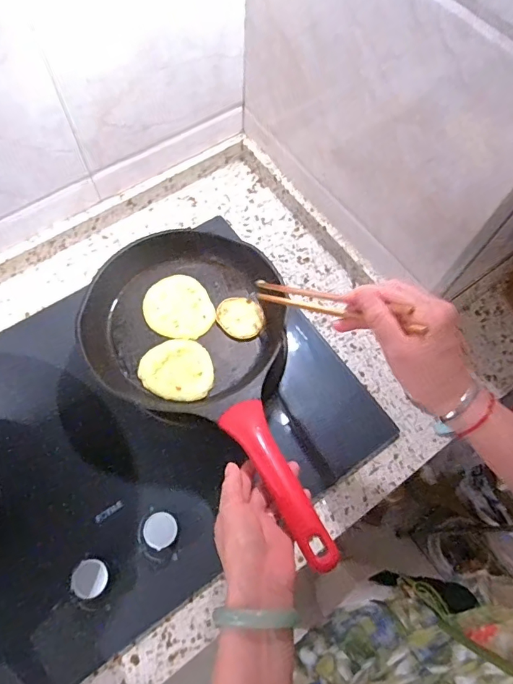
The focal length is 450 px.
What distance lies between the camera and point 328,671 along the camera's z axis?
1.361 ft

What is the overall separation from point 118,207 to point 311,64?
0.361 metres

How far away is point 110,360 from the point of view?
0.565m

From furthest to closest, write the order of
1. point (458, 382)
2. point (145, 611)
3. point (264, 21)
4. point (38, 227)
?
point (38, 227)
point (264, 21)
point (145, 611)
point (458, 382)

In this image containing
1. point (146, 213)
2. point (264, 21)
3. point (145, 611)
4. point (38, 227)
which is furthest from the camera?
point (146, 213)

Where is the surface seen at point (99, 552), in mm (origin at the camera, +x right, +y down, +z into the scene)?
(-191, 256, 547)

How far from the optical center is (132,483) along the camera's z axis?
578mm

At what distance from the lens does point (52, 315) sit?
67.3 centimetres

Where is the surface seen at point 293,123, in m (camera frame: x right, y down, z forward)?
(0.053, -0.314, 0.647)

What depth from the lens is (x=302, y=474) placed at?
0.600 m

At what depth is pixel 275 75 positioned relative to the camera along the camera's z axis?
0.621m

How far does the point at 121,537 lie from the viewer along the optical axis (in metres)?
0.556

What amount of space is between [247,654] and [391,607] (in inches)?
7.69

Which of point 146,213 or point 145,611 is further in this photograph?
point 146,213

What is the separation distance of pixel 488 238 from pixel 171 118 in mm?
475

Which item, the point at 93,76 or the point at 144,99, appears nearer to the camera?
the point at 93,76

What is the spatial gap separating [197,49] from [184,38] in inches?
1.17

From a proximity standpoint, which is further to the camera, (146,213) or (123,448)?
(146,213)

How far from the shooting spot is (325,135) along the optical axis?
607mm

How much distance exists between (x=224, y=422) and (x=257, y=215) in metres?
0.409

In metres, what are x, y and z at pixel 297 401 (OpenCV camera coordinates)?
(0.058, 0.083, 0.630)

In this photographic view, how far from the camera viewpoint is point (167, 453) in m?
0.586

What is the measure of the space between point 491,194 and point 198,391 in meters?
0.383
